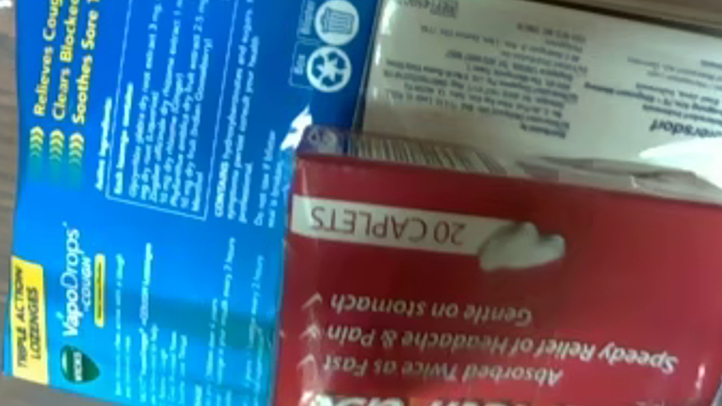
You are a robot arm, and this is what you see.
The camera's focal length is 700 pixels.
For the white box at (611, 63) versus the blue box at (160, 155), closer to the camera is the white box.
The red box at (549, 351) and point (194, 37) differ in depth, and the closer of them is the red box at (549, 351).
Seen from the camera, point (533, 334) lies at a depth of 0.108 m.
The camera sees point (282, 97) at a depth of 0.143 m.
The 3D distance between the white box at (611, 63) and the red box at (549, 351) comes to 0.051 m.
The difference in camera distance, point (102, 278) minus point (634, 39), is 0.040 m.
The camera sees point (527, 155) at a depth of 0.129 m.
